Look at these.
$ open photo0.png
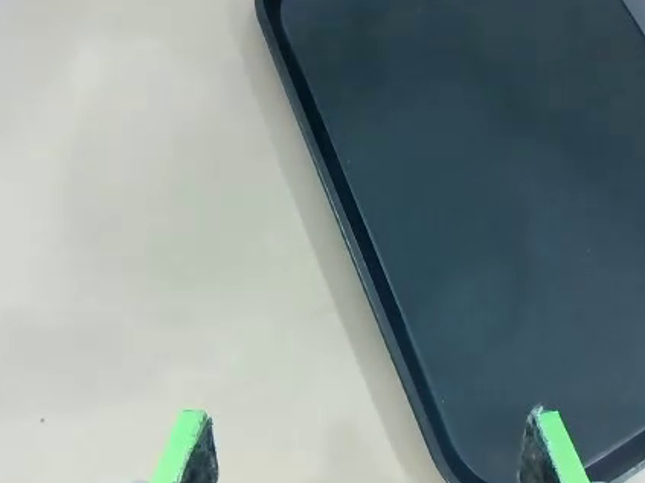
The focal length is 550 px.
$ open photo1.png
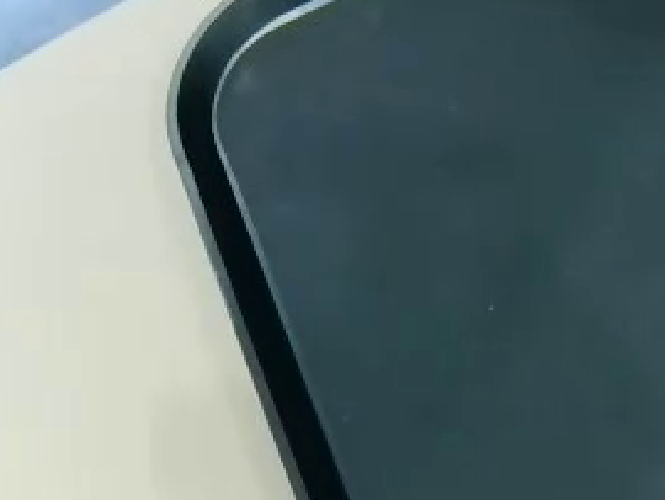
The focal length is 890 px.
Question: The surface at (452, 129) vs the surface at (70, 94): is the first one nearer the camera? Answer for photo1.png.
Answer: yes

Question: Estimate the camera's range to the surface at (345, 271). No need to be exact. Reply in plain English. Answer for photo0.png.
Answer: The estimated depth of the surface at (345, 271) from the camera is 10 in.

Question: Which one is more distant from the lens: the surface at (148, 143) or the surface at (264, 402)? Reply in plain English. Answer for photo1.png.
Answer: From the camera's viewpoint, the farther of the surface at (148, 143) and the surface at (264, 402) is the surface at (148, 143).

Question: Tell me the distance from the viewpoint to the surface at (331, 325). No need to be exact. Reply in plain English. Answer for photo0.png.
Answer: Measured from the camera, the surface at (331, 325) is 10 in away.

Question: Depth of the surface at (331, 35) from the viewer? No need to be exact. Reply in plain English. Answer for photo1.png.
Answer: The surface at (331, 35) sits 14 in from the camera.

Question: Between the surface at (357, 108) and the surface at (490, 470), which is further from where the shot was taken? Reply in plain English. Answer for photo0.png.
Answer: Checking the surface at (490, 470) against the surface at (357, 108), the farther from the camera turns out to be the surface at (357, 108).

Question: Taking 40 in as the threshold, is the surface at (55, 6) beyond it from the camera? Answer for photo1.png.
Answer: yes

